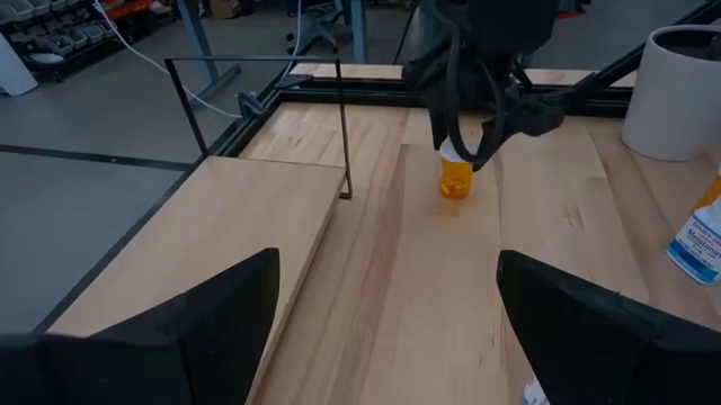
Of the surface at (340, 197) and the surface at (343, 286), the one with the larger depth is the surface at (340, 197).
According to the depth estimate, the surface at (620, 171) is 48.5 cm from the camera.
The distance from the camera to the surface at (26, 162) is 218.2 cm.
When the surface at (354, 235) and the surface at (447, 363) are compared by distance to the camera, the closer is the surface at (447, 363).
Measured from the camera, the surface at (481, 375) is 30.3 cm away.
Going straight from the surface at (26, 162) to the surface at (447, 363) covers 284.6 cm.
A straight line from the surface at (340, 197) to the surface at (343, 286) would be 14.0 cm long.
